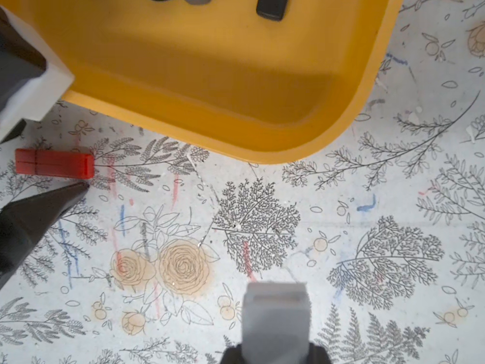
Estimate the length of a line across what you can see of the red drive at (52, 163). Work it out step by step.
Actual span ~ 5.7 cm
Edge pixels: (15, 161), (94, 167)
Span in the image = sqrt((94 - 15)**2 + (167 - 161)**2) = 79 px
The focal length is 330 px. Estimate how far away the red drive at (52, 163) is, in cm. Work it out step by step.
Depth = focal length * actual span / span in the image = 330 * 5.7 / 79 = 23.8 cm
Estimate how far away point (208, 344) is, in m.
0.239
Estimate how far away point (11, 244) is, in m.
0.186
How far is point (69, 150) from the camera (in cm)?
23.5
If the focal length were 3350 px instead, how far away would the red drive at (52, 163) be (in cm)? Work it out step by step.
Depth = focal length * actual span / span in the image = 3350 * 5.7 / 79 = 241.7 cm
